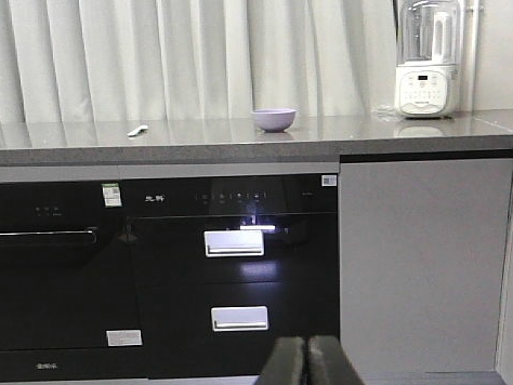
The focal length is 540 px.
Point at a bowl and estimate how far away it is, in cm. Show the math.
Location: (273, 119)
Edges: (253, 120), (293, 120)
Size in pixels = 293 − 253 = 40 px
Physical size ≈ 11.5 cm
Depth = focal length × physical size ÷ size in pixels = 540 × 11.5 ÷ 40 = 155.2 cm
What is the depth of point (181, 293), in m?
1.547
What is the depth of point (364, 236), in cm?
148.0
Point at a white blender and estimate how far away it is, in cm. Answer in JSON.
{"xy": [428, 89], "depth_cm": 168.7}
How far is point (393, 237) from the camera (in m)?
1.480
